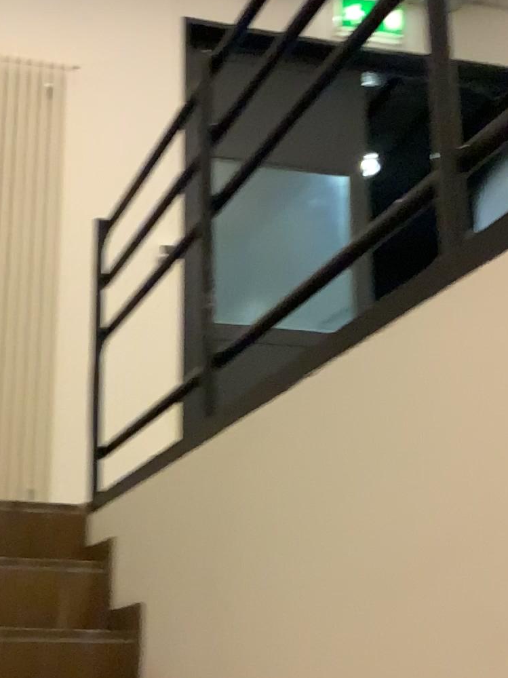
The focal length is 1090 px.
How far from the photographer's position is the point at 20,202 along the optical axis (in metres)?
4.49

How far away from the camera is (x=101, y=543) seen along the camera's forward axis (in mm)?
2862

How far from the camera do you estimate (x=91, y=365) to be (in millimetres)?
3203

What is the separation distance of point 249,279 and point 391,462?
3.20 m

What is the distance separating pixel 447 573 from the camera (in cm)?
133

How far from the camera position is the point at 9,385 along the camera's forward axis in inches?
166

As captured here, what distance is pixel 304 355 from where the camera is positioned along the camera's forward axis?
70.0 inches

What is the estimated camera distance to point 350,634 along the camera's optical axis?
1518 millimetres

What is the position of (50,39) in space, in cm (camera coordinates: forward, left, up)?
(479, 89, 130)

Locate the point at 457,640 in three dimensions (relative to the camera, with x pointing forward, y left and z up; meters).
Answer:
(1.29, -0.24, -0.36)

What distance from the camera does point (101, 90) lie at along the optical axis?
481 centimetres

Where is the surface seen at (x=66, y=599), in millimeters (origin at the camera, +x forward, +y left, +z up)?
(2596, 457, -633)

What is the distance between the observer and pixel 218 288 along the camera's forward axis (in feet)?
15.0
